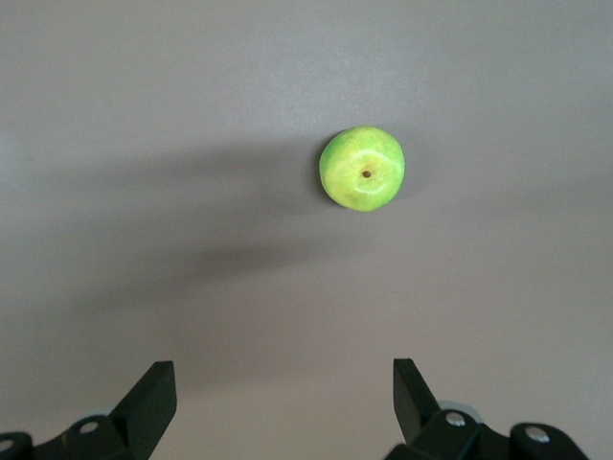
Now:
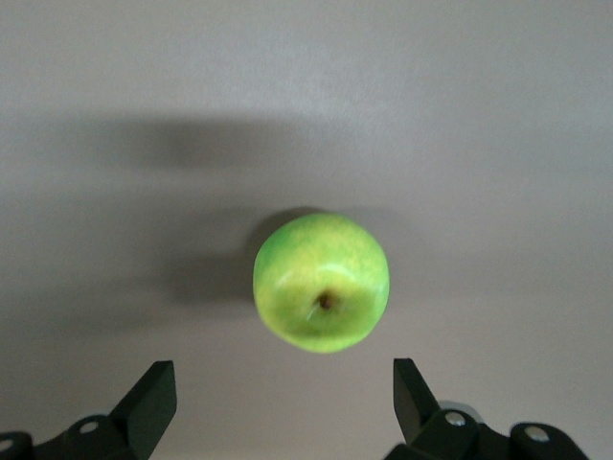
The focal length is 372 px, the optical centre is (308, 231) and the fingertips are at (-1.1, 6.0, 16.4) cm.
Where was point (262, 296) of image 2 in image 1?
[329, 176]
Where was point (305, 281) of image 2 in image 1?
[353, 160]
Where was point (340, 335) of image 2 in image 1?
[378, 194]
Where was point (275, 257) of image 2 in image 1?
[333, 151]
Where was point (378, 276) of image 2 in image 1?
[396, 152]
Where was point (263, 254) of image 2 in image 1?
[325, 153]
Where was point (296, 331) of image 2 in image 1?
[351, 194]
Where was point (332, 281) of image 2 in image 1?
[369, 158]
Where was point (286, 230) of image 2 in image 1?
[336, 137]
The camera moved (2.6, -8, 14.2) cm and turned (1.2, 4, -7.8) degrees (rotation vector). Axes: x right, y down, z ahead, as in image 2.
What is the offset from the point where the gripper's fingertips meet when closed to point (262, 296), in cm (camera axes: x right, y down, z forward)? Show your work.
In image 1: (329, 176)
Lens distortion: small
With the camera's turn undone = (329, 176) rotated by (-1.2, -4, 7.8) degrees = (310, 186)
Shift in y = 186 - 296 = -110 px
Pixels from centre = 186 - 231 = -45 px
Depth = (focal length * move down - pixels from centre * move ahead) / shift = (372 * (-8) - (-45) * 14.2) / (-110) = (-2976 - (-639)) / (-110) = -2337 / (-110) = 21.2 cm
Right of the camera = (x - centre x) * depth / focal length = (262 - 308) * 21.2 / 372 = -2.6 cm
Down from the camera = (y - centre y) * depth / focal length = (296 - 231) * 21.2 / 372 = 3.7 cm
Offset = (right, down, depth) - fingertips = (-2.6, 3.7, 21.2) - (-1.1, 6.0, 16.4) = (-1.5, -2.3, 4.8) cm
Between the fingers? no
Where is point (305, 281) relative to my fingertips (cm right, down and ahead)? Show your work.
In image 1: (353, 160)
Lens distortion: small
With the camera's turn undone = (353, 160) rotated by (-1.2, -4, 7.8) degrees = (335, 173)
Shift in y = 173 - 281 = -108 px
Pixels from centre = 173 - 231 = -58 px
Depth = (focal length * move down - pixels from centre * move ahead) / shift = (372 * (-8) - (-58) * 14.2) / (-108) = (-2976 - (-823.6)) / (-108) = -2152.4 / (-108) = 19.9 cm
Right of the camera = (x - centre x) * depth / focal length = (305 - 308) * 19.9 / 372 = -0.2 cm
Down from the camera = (y - centre y) * depth / focal length = (281 - 231) * 19.9 / 372 = 2.7 cm
Offset = (right, down, depth) - fingertips = (-0.2, 2.7, 19.9) - (-1.1, 6.0, 16.4) = (0.9, -3.3, 3.5) cm
Between the fingers? no
